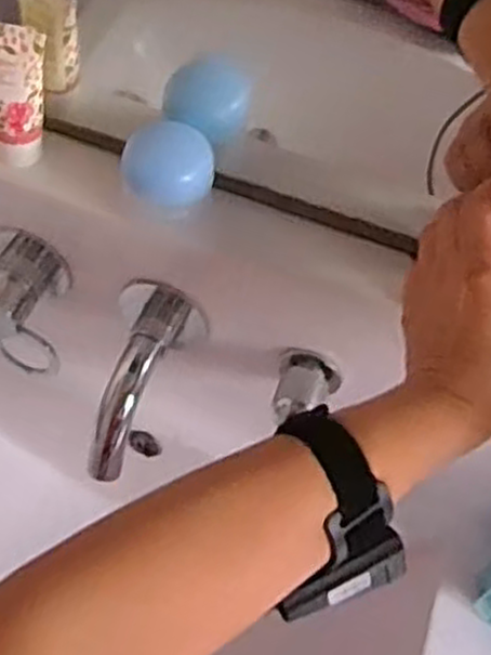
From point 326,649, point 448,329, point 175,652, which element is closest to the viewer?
point 175,652

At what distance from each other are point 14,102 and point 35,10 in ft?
0.21

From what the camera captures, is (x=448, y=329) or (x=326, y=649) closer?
(x=448, y=329)

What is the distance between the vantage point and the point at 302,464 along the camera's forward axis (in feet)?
1.21

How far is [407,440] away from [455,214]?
12.6 cm

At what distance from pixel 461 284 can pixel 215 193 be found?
0.645ft

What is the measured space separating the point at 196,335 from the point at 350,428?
0.736ft

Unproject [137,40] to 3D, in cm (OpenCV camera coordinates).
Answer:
(-12.3, -32.7, 91.8)

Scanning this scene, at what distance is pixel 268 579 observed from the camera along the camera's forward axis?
14.32 inches

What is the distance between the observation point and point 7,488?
2.237 ft

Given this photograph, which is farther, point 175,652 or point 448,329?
point 448,329

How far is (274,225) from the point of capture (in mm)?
573

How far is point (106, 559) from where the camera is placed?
0.32m

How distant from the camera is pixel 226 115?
541 mm

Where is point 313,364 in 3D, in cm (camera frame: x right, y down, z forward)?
(4.6, 2.5, 59.2)

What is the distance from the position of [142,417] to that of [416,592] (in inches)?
9.64

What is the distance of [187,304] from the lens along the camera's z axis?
60.8 centimetres

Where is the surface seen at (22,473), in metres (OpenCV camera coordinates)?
(-0.185, 0.120, 0.687)

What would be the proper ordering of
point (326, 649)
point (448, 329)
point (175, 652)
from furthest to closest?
point (326, 649), point (448, 329), point (175, 652)

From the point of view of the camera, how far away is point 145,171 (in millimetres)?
509

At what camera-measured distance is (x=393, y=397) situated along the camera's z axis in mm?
423

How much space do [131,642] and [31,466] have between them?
400 millimetres
